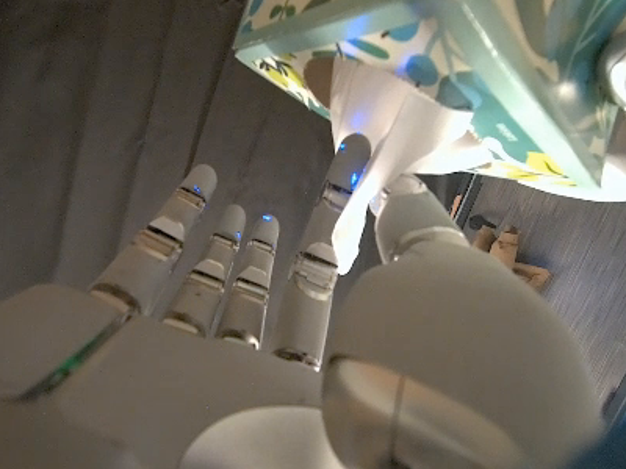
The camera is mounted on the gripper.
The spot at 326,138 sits 31.1 inches from the camera.
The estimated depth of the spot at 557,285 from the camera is 74.0 inches.
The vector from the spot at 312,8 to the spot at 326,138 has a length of 27.2 inches.
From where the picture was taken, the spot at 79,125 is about 21.0 inches away.
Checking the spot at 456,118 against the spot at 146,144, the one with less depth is the spot at 456,118.
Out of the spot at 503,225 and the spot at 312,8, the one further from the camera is the spot at 503,225.
